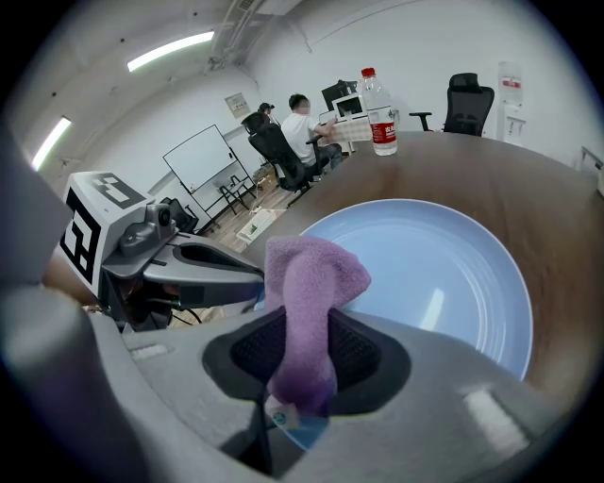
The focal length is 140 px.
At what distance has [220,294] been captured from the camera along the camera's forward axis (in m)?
0.103

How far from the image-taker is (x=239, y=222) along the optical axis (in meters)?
2.411

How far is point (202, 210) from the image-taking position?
105.20 inches

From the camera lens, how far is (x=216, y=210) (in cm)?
281.9

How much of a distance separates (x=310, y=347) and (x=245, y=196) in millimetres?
3575

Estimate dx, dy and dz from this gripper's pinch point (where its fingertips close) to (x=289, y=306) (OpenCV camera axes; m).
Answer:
(-0.004, -0.004, -0.009)

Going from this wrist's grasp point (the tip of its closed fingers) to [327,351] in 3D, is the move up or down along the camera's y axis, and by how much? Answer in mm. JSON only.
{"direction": "down", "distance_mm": 32}

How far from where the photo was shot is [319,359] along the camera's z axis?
0.284 ft

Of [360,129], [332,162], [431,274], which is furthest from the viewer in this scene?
[332,162]

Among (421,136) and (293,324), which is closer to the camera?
(293,324)

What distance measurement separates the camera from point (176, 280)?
0.080m

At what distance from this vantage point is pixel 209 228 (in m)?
2.818

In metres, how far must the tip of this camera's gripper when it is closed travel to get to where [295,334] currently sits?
0.023

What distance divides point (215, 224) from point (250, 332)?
10.920ft

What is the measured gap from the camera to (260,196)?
284.6cm

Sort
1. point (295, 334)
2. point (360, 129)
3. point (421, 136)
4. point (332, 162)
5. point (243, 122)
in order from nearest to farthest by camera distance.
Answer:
point (295, 334), point (421, 136), point (243, 122), point (360, 129), point (332, 162)

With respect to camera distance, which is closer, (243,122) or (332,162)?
(243,122)

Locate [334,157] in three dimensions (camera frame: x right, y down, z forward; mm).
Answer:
(383, -1042, 1670)

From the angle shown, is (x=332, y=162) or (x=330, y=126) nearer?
(x=330, y=126)

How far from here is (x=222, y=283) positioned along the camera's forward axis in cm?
10.2

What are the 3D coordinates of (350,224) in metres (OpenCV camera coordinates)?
(0.059, -0.018, 0.178)

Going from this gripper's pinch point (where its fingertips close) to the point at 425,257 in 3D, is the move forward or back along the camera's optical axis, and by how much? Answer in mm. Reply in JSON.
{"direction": "forward", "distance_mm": 21}

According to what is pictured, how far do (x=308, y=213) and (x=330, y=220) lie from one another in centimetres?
10.6

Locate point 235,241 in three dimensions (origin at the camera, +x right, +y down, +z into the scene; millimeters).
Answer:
(-1032, 58, 2002)

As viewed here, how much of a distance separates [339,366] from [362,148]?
0.565 metres

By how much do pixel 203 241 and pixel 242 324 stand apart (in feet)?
0.398
